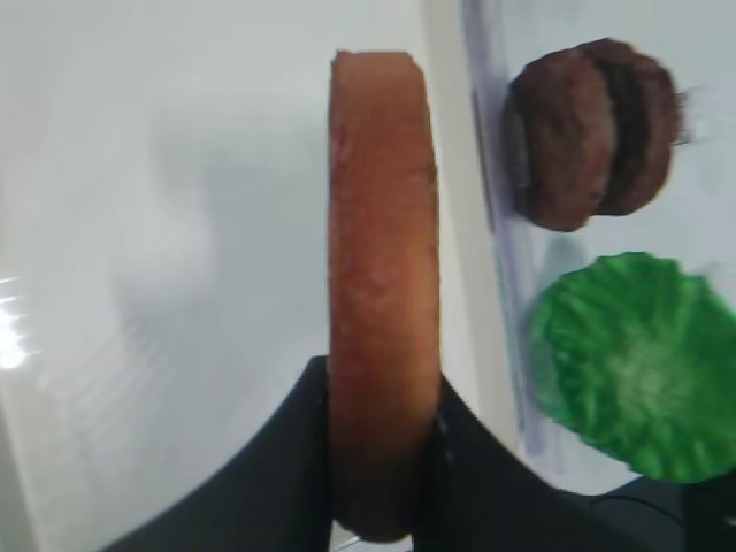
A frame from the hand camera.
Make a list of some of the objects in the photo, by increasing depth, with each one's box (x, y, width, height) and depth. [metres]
1. brown meat patty: [578, 39, 103, 177]; 0.258 m
2. brown meat patty: [512, 49, 103, 182]; 0.266 m
3. green lettuce: [529, 253, 207, 229]; 0.303 m

